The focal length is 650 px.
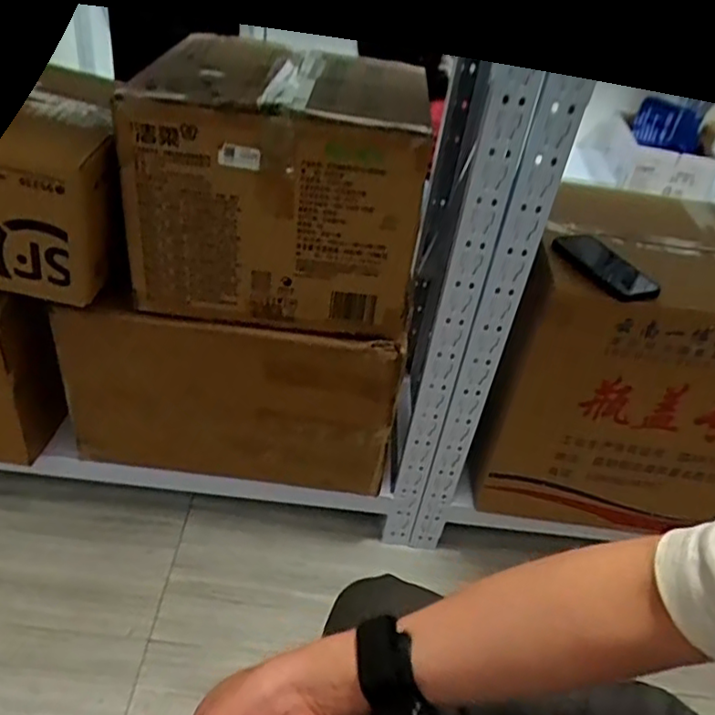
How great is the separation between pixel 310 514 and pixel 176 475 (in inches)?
9.79

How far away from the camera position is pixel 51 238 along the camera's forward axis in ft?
2.655

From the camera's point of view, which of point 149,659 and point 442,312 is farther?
point 149,659

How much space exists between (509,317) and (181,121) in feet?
1.598

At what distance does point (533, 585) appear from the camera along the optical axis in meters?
0.386

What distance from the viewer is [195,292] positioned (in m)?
0.893

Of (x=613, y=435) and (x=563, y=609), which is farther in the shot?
(x=613, y=435)

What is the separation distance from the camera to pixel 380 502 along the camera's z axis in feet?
3.747

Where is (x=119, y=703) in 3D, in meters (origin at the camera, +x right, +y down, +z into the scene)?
(-0.345, 0.501, 0.934)

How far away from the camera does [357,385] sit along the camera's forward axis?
0.946 meters

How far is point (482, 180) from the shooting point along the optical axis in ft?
2.539

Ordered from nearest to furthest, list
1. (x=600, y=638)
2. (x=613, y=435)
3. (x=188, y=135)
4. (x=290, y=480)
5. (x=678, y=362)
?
1. (x=600, y=638)
2. (x=188, y=135)
3. (x=678, y=362)
4. (x=613, y=435)
5. (x=290, y=480)

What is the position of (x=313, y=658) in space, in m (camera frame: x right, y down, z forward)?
(-0.029, 0.199, 0.425)

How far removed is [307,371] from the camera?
947mm

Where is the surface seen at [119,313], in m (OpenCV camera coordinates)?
(-0.342, -0.063, 0.925)

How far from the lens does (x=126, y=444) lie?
1.075m

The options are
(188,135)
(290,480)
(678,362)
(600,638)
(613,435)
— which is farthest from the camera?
(290,480)

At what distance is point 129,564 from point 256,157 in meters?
0.734

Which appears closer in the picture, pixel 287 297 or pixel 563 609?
pixel 563 609

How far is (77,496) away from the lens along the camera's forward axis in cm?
119.2

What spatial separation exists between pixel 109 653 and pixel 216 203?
70.7 cm

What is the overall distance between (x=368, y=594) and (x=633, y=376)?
52.5cm

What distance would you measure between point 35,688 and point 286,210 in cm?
78.0
